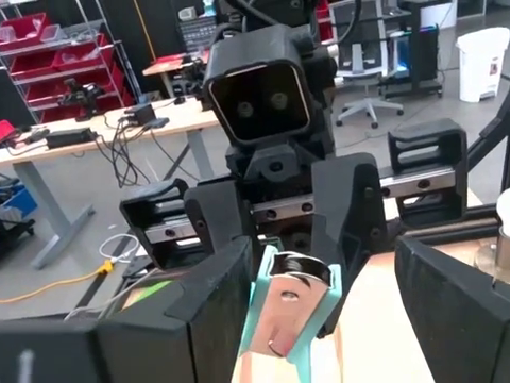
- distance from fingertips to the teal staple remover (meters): 0.021
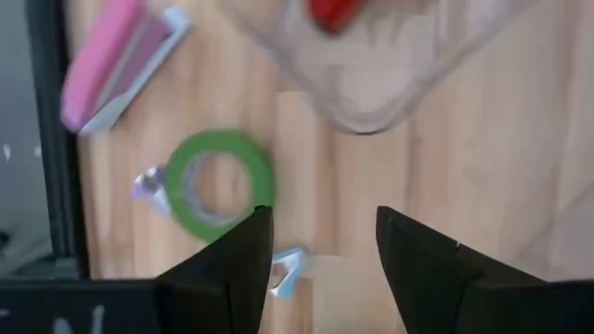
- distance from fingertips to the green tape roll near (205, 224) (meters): 0.246
